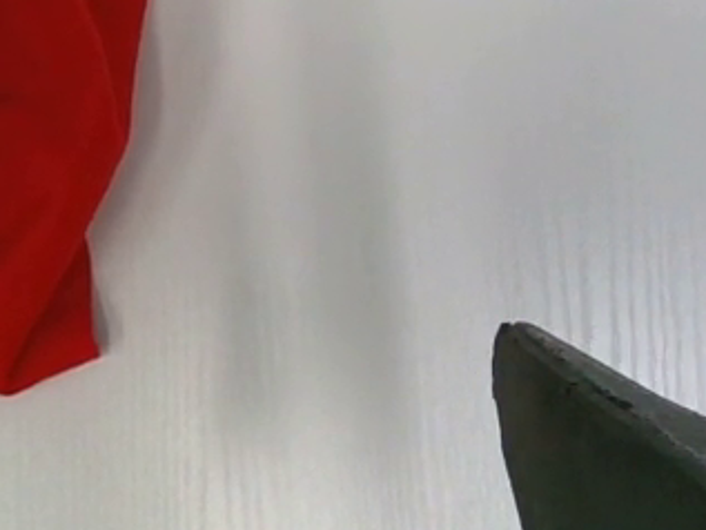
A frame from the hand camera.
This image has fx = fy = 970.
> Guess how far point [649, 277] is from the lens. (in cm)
That's 29.2 cm.
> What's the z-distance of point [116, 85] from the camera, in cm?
I'd estimate 29.6 cm.
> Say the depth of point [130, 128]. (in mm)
Roughly 293 mm.
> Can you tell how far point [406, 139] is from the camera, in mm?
296 mm, roughly.
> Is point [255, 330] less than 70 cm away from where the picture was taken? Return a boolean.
True
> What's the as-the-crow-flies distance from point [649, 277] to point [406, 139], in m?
They're about 0.081 m apart.
